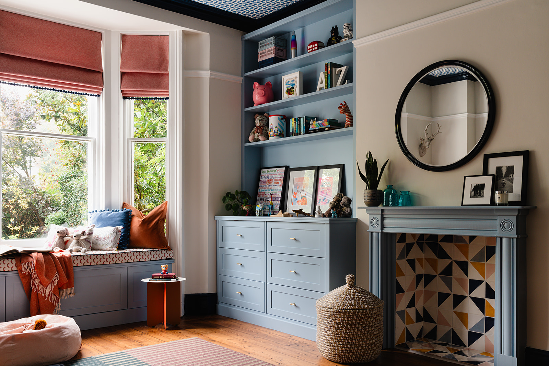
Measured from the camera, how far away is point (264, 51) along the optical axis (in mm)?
4410

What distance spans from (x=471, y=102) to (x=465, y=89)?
10 cm

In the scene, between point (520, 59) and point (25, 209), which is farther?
point (25, 209)

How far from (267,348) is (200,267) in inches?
53.5

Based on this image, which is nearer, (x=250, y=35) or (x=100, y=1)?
(x=100, y=1)

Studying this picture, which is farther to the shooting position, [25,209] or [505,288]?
[25,209]

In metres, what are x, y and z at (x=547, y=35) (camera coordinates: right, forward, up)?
(1.52, 2.48, 0.83)

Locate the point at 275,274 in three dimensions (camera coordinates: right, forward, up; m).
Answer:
(0.00, 3.71, -0.77)

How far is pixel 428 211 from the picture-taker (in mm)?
2824

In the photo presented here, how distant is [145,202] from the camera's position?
14.2 feet

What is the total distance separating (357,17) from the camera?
11.5 feet

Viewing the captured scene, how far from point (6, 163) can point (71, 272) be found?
1.18m

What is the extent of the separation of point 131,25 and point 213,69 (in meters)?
0.84

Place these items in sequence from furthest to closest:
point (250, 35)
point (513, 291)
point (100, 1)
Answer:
point (250, 35) > point (100, 1) > point (513, 291)

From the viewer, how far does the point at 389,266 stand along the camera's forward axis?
3164 millimetres

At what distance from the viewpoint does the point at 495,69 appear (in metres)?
2.71

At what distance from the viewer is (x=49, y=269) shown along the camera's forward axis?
3.36 meters

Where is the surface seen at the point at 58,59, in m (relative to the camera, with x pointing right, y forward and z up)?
(-1.93, 3.97, 1.10)

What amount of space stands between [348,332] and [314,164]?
1712 millimetres

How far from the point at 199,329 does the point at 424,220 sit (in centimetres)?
203

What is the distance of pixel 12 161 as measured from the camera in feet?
12.6

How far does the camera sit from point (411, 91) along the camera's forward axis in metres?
3.13

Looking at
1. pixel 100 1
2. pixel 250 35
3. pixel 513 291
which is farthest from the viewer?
pixel 250 35
